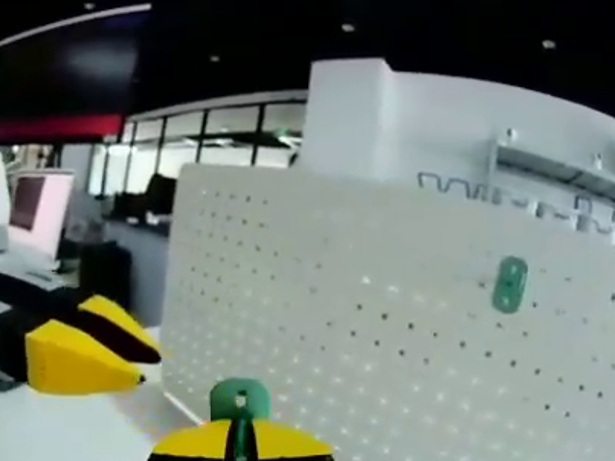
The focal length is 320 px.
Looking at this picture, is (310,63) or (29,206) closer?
(29,206)

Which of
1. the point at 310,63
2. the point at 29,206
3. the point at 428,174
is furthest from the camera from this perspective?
the point at 310,63

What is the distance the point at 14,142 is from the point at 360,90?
2.599 m

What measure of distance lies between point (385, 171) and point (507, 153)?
107.9 centimetres

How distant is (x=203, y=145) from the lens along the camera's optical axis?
14.516 ft

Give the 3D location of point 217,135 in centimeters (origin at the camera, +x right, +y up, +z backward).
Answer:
(-121.0, 136.9, -430.5)

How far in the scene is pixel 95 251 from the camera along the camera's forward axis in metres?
2.248

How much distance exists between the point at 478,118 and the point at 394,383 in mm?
2719

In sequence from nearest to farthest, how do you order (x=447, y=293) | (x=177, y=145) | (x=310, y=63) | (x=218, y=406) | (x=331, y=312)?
(x=218, y=406), (x=447, y=293), (x=331, y=312), (x=310, y=63), (x=177, y=145)

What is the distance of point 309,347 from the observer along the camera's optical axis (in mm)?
315

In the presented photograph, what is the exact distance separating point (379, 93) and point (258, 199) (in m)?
2.565

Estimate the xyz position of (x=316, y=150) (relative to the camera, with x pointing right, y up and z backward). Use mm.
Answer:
(97, 703, -2800)

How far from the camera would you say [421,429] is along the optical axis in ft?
0.812

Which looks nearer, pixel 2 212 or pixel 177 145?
pixel 2 212

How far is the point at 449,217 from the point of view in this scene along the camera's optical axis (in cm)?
25.4

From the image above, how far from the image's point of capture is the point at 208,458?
6.7 centimetres

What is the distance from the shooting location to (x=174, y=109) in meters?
4.697

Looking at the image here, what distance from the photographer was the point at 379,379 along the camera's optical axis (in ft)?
0.903

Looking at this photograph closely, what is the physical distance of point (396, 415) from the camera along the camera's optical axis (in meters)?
0.262

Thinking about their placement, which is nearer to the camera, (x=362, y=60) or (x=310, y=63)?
(x=362, y=60)

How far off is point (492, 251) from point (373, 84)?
270.7 centimetres

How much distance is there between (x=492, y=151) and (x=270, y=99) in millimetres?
2831

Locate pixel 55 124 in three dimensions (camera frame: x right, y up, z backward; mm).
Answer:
(-539, 263, -535)
